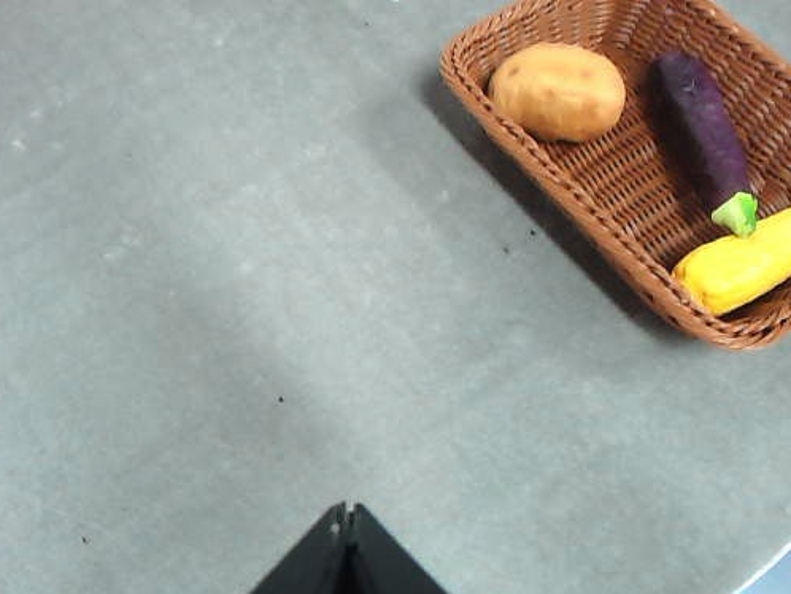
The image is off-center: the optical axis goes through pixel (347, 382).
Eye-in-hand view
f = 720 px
Operator: Tell me the coordinates of the potato in the camera's frame of reference, where the axes are x right, y down, z forward, in centimetres.
Robot: 14.4, -19.8, 49.2
Operator: pos of the eggplant relative to cam, x right, y down, z forward, in centimetres
Robot: 23.9, -16.6, 48.7
Operator: The camera defines the axes x right, y down, z forward. What's the position of the corn relative to it in centimetres?
Robot: 24.9, -7.6, 44.0
